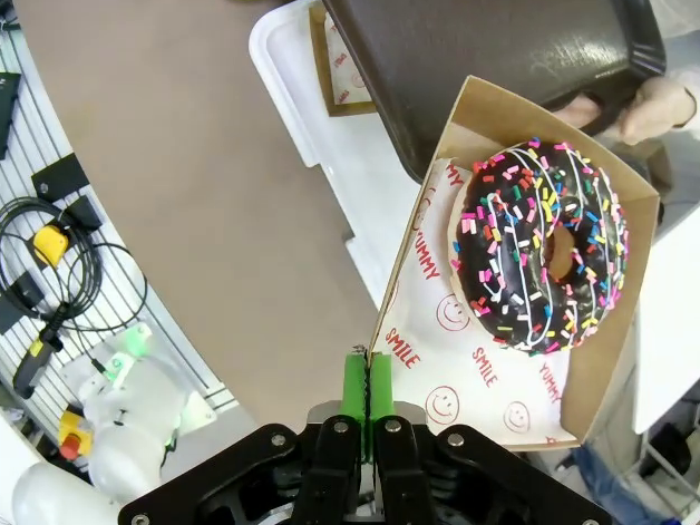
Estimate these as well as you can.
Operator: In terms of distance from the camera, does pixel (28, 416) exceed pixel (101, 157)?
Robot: yes
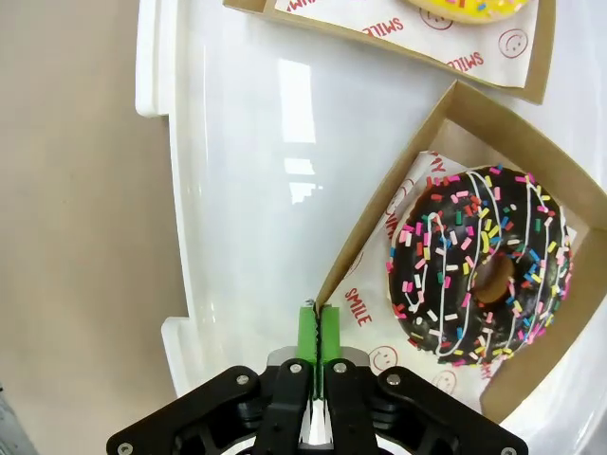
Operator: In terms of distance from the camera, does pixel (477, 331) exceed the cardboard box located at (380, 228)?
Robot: no
